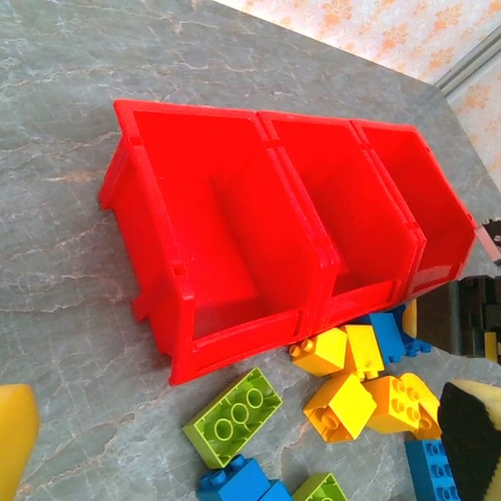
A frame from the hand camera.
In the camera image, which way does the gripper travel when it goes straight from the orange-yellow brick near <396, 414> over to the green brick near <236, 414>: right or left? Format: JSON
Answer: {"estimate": "left"}
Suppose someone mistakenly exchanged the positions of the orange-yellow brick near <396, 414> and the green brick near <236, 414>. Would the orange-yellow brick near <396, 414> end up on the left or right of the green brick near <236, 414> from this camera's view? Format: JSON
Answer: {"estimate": "left"}
